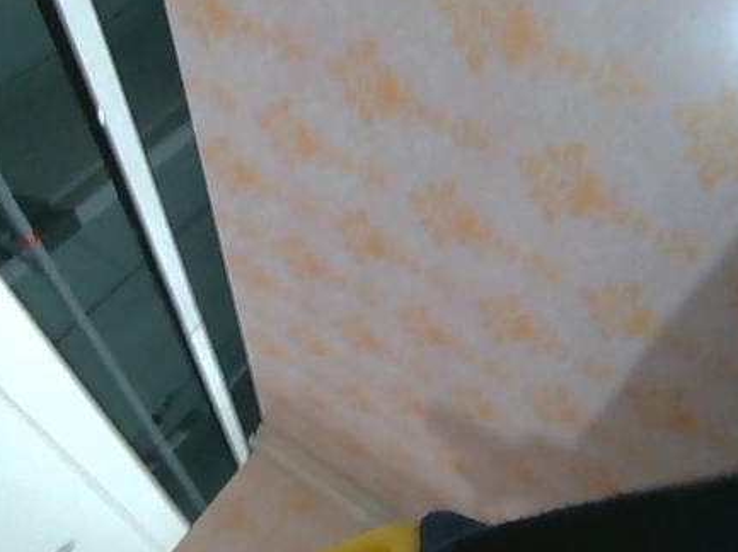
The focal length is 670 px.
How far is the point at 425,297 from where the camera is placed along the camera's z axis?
1.629 feet

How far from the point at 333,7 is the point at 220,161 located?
8.52 inches

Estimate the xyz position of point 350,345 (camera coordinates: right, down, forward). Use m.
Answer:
(-0.017, 0.065, 0.631)

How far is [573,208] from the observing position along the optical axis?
1.142 feet

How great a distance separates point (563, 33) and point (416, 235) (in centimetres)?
18.9

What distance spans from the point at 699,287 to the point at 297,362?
486 millimetres

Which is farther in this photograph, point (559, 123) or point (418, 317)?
point (418, 317)

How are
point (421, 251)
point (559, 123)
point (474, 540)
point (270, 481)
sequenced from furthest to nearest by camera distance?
point (270, 481) → point (421, 251) → point (559, 123) → point (474, 540)

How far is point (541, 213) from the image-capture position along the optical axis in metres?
0.365

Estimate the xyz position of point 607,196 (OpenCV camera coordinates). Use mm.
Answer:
(121, -40, 329)

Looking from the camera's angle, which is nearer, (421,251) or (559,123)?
(559,123)

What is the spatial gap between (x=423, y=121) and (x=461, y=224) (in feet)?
0.238

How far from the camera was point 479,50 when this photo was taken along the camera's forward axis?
316 millimetres

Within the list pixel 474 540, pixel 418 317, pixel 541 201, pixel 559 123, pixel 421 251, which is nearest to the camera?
pixel 474 540

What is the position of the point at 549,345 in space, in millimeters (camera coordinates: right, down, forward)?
(123, 47, 444)

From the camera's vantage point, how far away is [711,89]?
0.855ft

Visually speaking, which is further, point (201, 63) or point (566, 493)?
point (566, 493)

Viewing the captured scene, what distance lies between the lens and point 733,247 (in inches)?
11.99

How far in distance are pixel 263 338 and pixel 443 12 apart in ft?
1.650

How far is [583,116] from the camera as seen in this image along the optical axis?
30.6cm

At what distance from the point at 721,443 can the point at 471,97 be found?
10.84 inches

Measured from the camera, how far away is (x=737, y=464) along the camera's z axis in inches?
16.24

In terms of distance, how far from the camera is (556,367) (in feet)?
1.501
